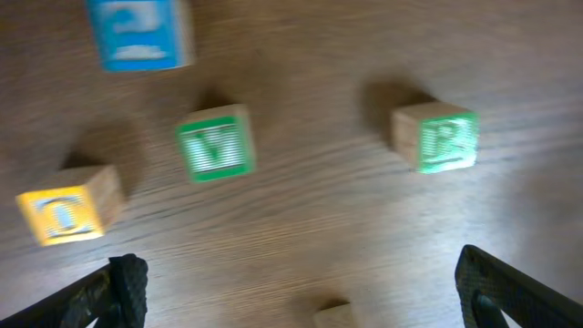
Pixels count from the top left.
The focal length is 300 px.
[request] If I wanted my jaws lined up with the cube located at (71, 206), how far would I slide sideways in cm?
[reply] 11.0 cm left
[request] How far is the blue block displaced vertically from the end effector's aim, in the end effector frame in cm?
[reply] 7.0 cm up
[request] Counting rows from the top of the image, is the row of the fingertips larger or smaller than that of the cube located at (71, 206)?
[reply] Larger
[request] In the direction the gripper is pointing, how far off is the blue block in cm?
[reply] About 6.4 cm
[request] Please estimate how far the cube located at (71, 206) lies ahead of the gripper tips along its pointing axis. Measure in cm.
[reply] About 5.2 cm
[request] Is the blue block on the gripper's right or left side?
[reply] Left
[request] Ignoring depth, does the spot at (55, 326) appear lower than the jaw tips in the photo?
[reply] Yes
